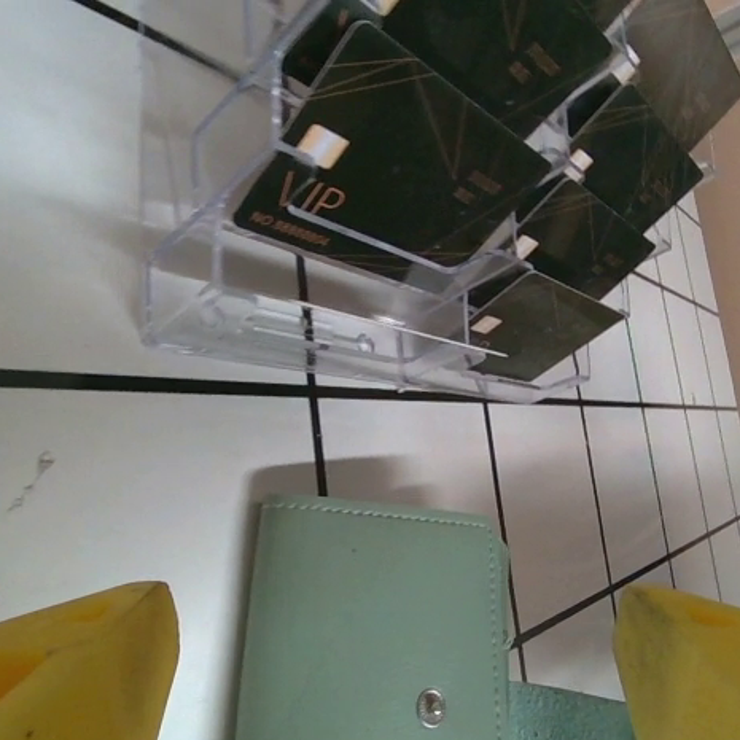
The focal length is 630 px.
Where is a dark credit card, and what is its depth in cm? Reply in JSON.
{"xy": [419, 171], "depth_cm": 16.5}
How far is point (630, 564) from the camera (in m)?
0.357
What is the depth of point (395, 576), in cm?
17.1
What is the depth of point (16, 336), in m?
0.132
